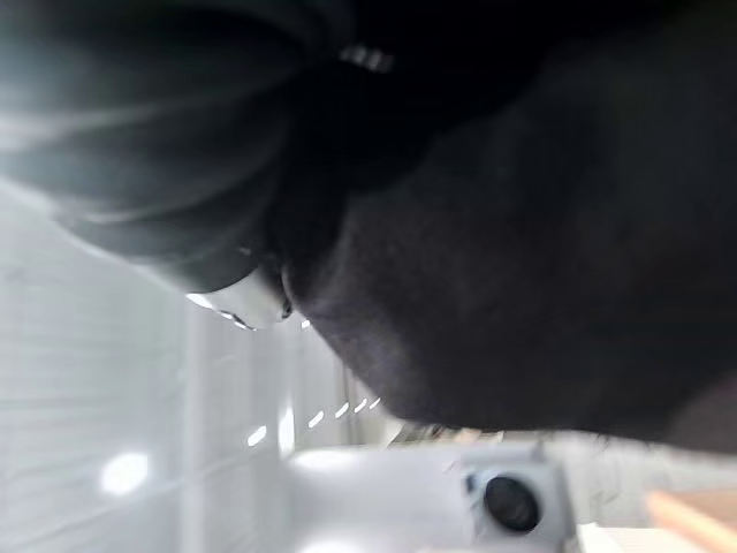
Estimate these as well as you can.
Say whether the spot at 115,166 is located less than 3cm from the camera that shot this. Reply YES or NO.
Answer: NO
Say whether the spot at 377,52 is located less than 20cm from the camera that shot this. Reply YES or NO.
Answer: YES
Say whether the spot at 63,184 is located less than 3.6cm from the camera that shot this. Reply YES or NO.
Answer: NO
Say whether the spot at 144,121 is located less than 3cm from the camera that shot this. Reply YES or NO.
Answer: NO
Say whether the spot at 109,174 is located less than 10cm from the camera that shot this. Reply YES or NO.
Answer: YES
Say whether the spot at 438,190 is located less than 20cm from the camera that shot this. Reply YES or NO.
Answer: YES
